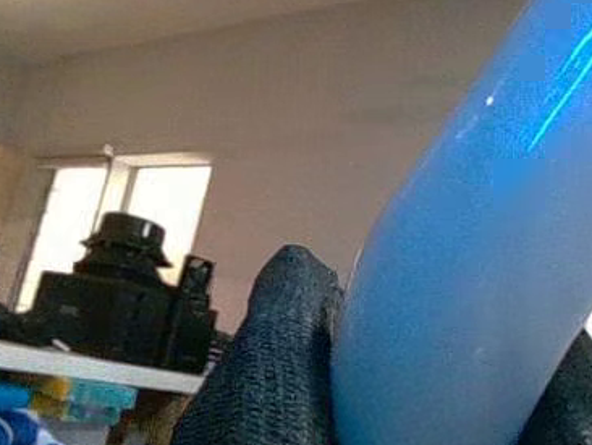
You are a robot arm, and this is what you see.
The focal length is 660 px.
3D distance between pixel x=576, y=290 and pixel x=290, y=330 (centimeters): 2.9
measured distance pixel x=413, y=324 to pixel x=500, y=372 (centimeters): 0.9
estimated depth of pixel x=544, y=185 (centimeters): 5.7
